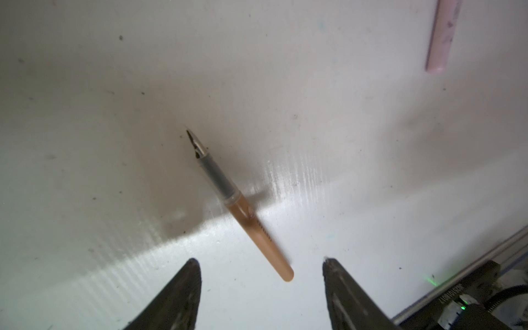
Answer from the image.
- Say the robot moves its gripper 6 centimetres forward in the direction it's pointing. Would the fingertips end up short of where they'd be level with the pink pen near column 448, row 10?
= Yes
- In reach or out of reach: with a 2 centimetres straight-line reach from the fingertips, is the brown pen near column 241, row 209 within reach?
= No
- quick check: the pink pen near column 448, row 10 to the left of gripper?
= No
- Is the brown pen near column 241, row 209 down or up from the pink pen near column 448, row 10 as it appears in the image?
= down
